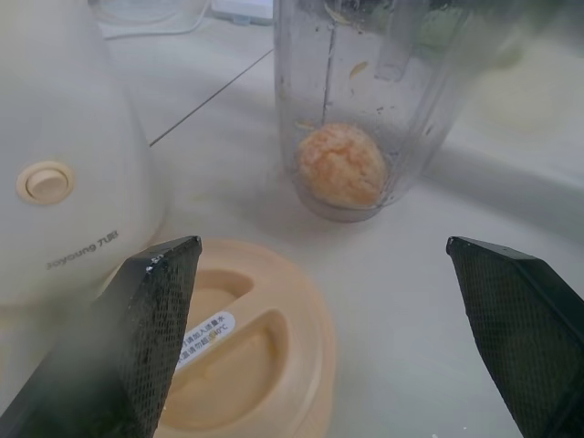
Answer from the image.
What is the depth value of point 243,290? Measure in centimeters. A rough figure will do. Don't use digits. twenty centimetres
Estimate how far from the lens point 111,78 is. Measure in centimeters. A rough figure will do. Don't use digits. seventeen centimetres
Please tell me the depth of point 315,238 as seen from the camera. Measure in centimeters. A rough figure will do. Don't use digits. twenty-six centimetres
is point 105,236 behind point 245,179 depth-wise
Reply YES or NO. NO
Please report the distance between the lens and point 519,303. Measure in centimeters. A rough figure will do. Don't use digits. seven centimetres
How far apart, point to point, are point 245,179 and point 111,78? Measure in centimeters. A rough figure will do. Don't use digits. thirteen centimetres
In this image, is point 41,269 over 10 centimetres away from the camera? Reply YES or NO. YES
